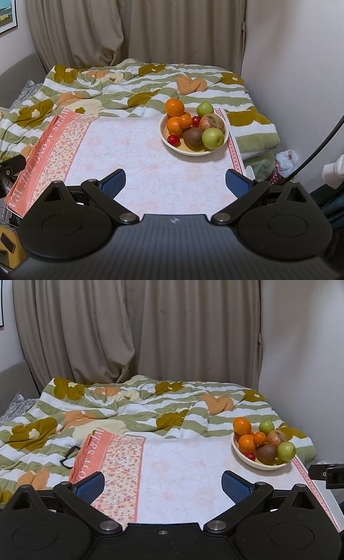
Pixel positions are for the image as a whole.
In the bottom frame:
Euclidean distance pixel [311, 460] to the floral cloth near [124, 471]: 0.796 meters
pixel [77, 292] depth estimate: 1.041 meters
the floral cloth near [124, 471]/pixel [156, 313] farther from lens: pixel [156, 313]
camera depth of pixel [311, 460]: 0.646 meters
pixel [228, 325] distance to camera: 1.395 meters
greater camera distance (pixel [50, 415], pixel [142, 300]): pixel [142, 300]
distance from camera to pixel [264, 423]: 0.528 meters
